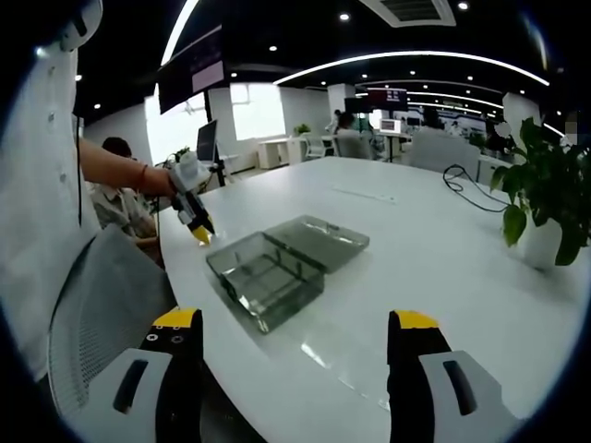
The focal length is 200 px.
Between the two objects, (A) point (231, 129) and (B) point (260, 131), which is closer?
(A) point (231, 129)

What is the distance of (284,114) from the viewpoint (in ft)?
17.26

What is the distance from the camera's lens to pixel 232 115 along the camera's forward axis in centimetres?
441.2

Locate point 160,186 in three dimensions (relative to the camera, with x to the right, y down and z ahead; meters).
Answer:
(-0.284, -0.081, 0.331)

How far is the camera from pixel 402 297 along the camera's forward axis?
231mm

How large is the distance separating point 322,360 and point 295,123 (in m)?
6.38

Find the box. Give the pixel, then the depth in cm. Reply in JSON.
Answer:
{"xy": [266, 273], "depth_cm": 31.5}

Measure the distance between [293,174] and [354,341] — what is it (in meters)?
0.84

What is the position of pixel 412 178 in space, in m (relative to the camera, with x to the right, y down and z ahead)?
(0.512, -0.207, 0.736)

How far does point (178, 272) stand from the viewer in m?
0.33

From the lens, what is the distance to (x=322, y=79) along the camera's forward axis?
4.83 metres

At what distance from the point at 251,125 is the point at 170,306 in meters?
5.50

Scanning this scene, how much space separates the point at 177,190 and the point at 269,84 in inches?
235.31

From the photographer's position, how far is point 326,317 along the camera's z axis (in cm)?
22.7

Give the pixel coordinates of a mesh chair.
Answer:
(102, 305)

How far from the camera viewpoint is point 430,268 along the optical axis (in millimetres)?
267

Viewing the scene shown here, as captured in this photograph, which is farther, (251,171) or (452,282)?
(251,171)

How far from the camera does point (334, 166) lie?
1027 mm

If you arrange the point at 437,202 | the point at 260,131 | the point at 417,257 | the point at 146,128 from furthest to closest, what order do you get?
the point at 260,131, the point at 146,128, the point at 437,202, the point at 417,257
